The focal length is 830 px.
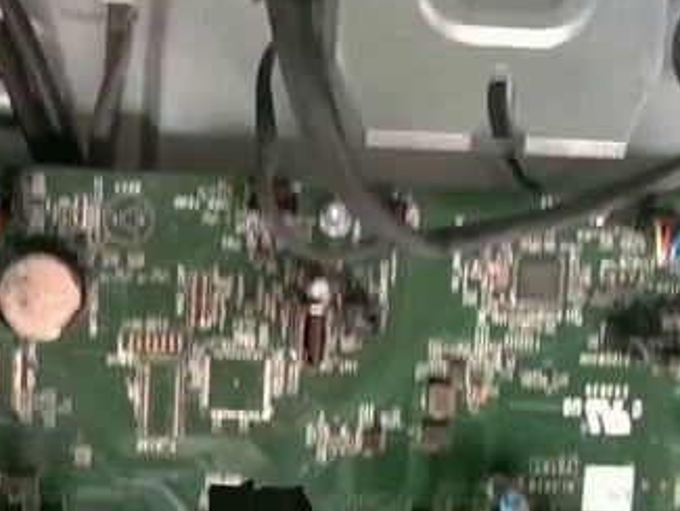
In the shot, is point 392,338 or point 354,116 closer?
point 354,116

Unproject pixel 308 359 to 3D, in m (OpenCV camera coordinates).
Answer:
(-0.008, 0.024, 0.199)

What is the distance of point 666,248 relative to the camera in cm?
20.4

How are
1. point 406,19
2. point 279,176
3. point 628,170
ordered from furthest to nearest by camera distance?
point 628,170, point 279,176, point 406,19

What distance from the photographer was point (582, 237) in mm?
221

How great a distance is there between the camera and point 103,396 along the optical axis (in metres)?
0.204

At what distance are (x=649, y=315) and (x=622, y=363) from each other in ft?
0.046

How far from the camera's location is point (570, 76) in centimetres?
12.7

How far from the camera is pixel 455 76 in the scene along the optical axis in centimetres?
12.4

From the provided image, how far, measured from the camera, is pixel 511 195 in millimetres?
216

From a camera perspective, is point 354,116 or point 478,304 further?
point 478,304

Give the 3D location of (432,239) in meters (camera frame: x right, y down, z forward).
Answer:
(0.020, -0.004, 0.192)

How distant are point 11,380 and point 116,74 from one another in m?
0.082

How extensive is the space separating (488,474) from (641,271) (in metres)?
0.065

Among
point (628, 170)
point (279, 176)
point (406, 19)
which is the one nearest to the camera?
point (406, 19)

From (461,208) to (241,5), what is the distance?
77 mm

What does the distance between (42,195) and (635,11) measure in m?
0.136

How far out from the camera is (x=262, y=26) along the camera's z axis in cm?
21.3

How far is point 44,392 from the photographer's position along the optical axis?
0.201 meters

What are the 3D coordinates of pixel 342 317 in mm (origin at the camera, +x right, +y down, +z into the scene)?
(0, 15, 212)

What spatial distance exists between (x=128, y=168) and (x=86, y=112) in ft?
0.061

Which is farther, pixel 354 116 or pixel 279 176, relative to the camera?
pixel 279 176

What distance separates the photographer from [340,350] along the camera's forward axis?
21.3 centimetres
